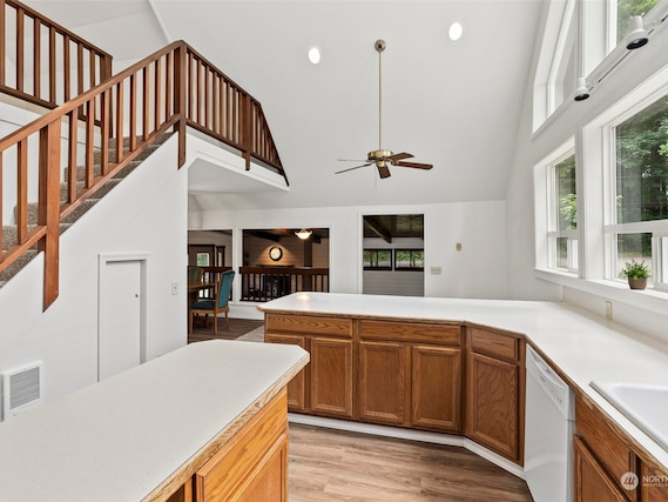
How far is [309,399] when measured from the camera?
290 cm

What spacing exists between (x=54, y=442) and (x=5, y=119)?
270cm

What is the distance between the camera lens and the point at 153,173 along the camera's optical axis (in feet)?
9.34

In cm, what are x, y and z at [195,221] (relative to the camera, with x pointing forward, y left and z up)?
(694, 266, 56)

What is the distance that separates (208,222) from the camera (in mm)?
6851

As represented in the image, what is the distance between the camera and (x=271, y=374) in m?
1.21

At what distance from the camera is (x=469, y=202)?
5339 millimetres

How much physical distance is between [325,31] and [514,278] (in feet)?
12.0

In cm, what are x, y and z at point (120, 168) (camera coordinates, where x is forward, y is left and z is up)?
(253, 149, 57)

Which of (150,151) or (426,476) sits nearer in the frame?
(426,476)

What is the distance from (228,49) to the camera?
425cm

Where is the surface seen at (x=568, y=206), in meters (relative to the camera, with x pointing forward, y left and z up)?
(3.18, -2.05, 0.39)

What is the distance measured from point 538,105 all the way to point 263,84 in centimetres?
308

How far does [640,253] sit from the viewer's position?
7.14ft

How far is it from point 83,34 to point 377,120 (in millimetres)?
3938

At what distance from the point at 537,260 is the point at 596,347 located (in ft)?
6.96

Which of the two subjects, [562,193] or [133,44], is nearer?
[562,193]

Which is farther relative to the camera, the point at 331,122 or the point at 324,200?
the point at 324,200

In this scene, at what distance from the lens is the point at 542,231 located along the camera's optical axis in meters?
3.62

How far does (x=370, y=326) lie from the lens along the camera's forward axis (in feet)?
9.01

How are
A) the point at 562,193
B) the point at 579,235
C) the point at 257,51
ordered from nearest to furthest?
the point at 579,235, the point at 562,193, the point at 257,51

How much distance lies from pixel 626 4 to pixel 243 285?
6337 millimetres

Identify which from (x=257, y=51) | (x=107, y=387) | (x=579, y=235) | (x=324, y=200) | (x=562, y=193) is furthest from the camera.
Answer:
(x=324, y=200)
